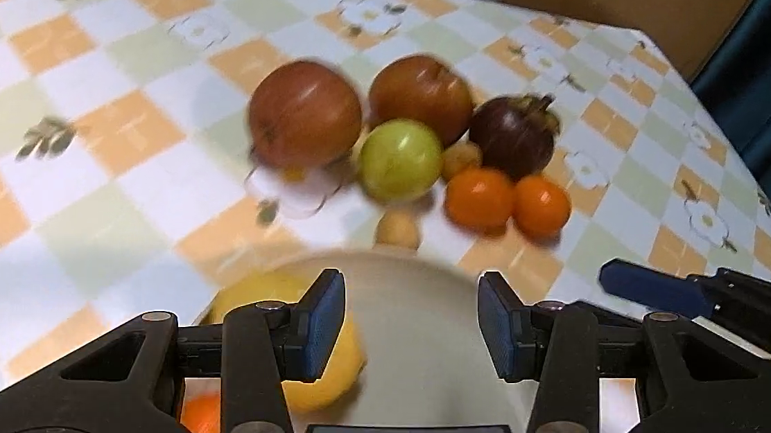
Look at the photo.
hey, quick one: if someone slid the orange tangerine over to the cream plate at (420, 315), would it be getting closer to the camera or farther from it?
farther
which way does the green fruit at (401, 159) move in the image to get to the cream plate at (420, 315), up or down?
down
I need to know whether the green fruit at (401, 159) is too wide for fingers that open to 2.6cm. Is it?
yes
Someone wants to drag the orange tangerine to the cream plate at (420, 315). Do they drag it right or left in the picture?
right
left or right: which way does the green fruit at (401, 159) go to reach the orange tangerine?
left
